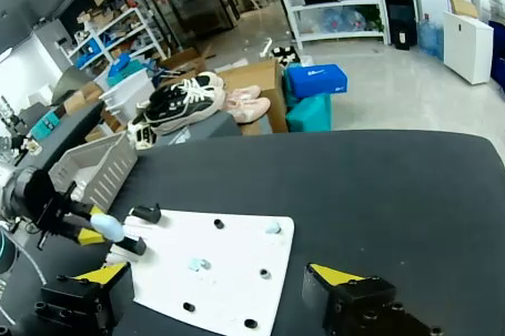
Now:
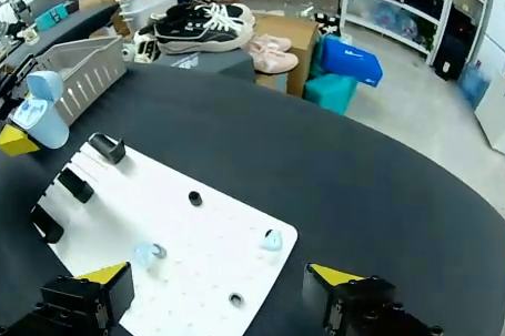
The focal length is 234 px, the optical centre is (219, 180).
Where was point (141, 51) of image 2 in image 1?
[139, 138]
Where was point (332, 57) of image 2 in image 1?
[299, 83]
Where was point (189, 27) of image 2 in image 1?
[172, 107]
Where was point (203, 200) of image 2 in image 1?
[224, 223]
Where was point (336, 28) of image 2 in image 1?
[294, 55]
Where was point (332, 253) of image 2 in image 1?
[322, 223]
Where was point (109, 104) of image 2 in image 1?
[133, 186]
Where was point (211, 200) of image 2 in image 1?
[229, 221]
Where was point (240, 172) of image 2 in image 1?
[243, 198]
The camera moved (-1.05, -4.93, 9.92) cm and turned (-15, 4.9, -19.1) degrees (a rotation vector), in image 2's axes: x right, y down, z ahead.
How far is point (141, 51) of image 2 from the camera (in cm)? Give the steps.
In image 1: (139, 138)
Lens distortion: too large to triangulate
Depth by eye ~ 74.2 cm
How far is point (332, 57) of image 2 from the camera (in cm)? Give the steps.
In image 1: (299, 83)
Lens distortion: too large to triangulate
Depth by eye ~ 94.1 cm
